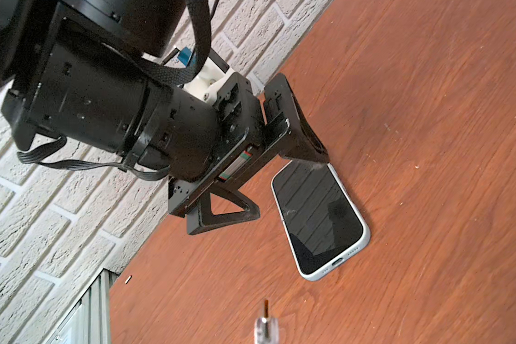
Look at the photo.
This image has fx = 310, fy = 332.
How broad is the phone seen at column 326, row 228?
To fit around the phone seen at column 326, row 228, the fingers should spread 0.074 meters.
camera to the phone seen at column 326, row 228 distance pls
The estimated depth of the phone seen at column 326, row 228 from the camera is 0.301 meters.
